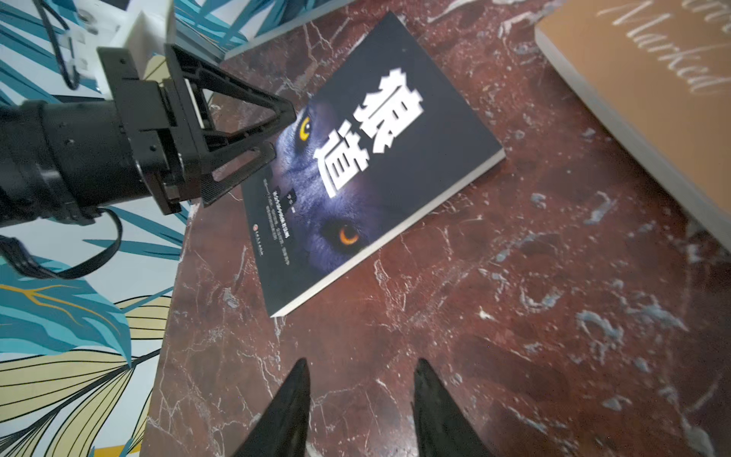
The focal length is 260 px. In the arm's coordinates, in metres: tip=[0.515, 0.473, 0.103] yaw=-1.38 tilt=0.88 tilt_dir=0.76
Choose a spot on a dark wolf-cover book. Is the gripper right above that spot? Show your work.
Dark wolf-cover book: at (367, 166)
Spot straight below the gripper: (430, 340)
Error right in the image: about -0.033 m
Error up in the image: about 0.111 m
Image right, in the arm's axes = (cos(yaw), sin(yaw)) = (cos(-1.38), sin(-1.38)) = (0.190, -0.982)
Image up, in the arm's axes = (-sin(yaw), cos(yaw)) = (0.982, 0.190)
Move = error right * image right + error up * image up = -0.033 * (0.190, -0.982) + 0.111 * (0.982, 0.190) = (0.103, 0.053) m
New position = tip + move = (0.515, 0.473) + (0.103, 0.053) = (0.618, 0.526) m
Distance to move = sqrt(0.103^2 + 0.053^2) = 0.116 m
Lined up (within 0.02 m)? 0.116 >= 0.02, so no
